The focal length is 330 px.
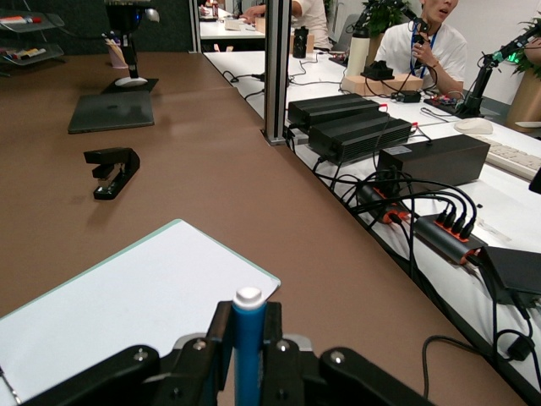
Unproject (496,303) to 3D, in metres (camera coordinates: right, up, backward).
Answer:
(0.285, -0.125, -0.412)

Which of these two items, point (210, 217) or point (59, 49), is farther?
point (59, 49)

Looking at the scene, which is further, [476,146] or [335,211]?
[476,146]

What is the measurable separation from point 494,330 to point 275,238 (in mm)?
308

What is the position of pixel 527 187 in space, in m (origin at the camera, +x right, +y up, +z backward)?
(0.538, 0.036, -0.684)

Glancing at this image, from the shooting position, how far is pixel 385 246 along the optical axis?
1.704ft

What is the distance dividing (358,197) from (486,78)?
69.2 cm

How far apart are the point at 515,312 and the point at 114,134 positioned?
889 millimetres

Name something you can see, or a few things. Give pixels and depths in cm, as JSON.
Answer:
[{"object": "blue marker", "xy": [248, 339], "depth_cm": 14.9}]

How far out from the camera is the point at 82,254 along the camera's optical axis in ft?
1.565

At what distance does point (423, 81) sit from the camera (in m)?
1.265

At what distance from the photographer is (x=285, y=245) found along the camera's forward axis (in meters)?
0.506

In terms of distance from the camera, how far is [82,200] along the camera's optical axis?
23.22 inches

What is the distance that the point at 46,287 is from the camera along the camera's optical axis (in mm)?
424

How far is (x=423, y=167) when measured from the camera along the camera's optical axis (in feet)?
2.019

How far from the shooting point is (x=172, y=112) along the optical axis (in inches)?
38.41

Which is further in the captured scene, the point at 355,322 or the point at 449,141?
the point at 449,141

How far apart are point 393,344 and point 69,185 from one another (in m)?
0.622
